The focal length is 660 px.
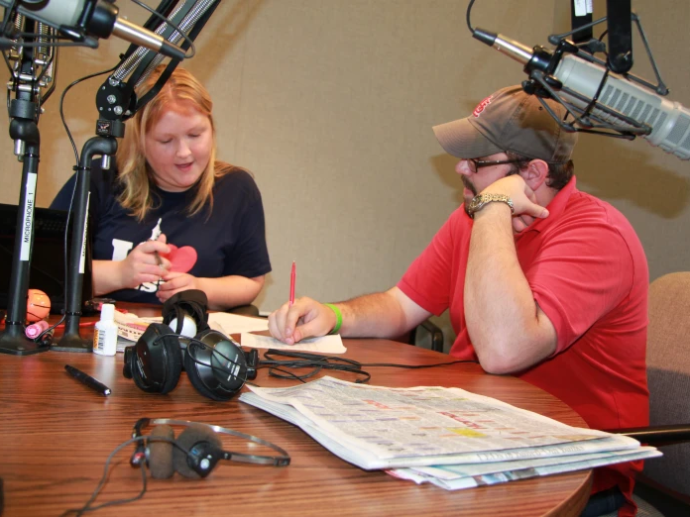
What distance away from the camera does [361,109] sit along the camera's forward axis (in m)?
3.19

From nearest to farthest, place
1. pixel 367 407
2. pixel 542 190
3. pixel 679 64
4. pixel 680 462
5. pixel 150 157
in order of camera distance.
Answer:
1. pixel 367 407
2. pixel 680 462
3. pixel 542 190
4. pixel 150 157
5. pixel 679 64

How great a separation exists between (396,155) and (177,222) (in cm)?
138

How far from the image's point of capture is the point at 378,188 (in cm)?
326

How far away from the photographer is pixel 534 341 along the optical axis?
1312 millimetres

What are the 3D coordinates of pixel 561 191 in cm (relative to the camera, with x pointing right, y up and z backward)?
(54, 17, -164)

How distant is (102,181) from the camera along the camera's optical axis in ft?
7.12

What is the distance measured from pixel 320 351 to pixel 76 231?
538 mm

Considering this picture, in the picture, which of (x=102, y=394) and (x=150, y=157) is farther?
(x=150, y=157)

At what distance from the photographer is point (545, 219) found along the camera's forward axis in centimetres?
161

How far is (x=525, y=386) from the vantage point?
1.22m

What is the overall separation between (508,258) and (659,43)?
181cm

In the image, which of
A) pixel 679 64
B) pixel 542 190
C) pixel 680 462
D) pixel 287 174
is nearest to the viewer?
pixel 680 462

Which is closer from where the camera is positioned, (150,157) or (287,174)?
(150,157)

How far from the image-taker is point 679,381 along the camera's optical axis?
1.42m

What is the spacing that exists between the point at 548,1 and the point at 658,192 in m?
1.39

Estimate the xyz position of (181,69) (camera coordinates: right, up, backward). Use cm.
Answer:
(-55, 64, -224)

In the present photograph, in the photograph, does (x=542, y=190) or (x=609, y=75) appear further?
(x=542, y=190)

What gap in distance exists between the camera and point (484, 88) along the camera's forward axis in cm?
342

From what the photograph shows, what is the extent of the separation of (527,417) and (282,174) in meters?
2.35

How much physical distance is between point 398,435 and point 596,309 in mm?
829

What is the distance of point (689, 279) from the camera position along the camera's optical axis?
5.08 ft

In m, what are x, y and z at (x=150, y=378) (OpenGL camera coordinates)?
(-0.26, -0.16, -0.88)
